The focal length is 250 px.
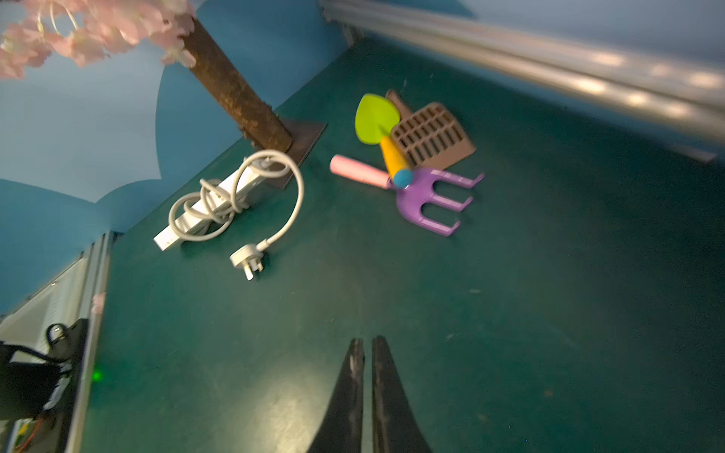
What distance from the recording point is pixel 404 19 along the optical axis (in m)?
0.40

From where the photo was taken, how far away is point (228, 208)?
1.387ft

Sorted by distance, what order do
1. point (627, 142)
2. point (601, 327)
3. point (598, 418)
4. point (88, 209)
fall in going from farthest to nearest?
point (88, 209)
point (627, 142)
point (601, 327)
point (598, 418)

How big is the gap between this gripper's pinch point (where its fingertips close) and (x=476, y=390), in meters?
0.17

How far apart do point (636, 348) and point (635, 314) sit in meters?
0.02

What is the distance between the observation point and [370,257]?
30.6 centimetres

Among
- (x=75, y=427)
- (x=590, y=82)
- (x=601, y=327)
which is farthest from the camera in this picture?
(x=75, y=427)

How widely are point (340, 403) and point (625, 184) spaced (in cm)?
31.7

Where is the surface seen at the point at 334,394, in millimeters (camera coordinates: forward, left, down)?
(74, 8, 50)

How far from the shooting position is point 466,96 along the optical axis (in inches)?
14.99

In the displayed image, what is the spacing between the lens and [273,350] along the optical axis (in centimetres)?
29.3

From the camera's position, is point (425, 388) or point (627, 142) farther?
point (627, 142)

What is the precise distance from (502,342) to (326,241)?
223 mm

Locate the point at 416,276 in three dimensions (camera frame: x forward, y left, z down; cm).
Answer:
(27.4, -5.8, 6.4)

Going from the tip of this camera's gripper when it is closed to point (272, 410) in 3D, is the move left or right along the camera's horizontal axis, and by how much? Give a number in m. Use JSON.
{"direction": "left", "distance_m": 0.094}

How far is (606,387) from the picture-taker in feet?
0.60

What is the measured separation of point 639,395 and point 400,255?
20.2 centimetres

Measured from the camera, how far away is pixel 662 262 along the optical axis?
0.669 ft

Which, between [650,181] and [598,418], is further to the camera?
[650,181]

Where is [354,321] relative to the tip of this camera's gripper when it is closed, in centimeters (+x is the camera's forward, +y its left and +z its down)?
(18.0, 1.0, 5.9)

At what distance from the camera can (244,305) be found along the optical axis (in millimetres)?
342

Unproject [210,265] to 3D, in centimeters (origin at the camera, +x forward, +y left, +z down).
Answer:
(41.0, 24.7, 7.9)

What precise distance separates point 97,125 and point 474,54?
0.66 metres

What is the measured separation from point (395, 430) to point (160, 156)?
68.9 cm

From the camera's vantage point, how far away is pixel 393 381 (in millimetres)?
79

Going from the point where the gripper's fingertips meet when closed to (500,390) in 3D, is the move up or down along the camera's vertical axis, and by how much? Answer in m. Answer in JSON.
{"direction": "down", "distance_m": 0.082}
